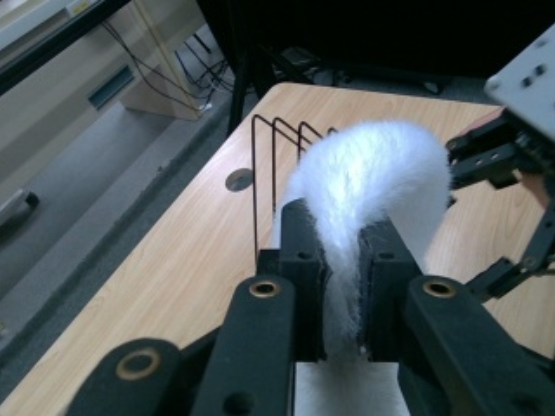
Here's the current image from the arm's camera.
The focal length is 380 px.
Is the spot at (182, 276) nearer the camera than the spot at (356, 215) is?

No

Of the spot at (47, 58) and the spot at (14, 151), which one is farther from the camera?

spot at (14, 151)

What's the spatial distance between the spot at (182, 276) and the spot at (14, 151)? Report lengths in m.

1.09

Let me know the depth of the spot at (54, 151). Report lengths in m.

1.36

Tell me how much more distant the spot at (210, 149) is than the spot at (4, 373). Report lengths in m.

0.42

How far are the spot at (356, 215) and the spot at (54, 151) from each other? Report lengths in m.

1.52

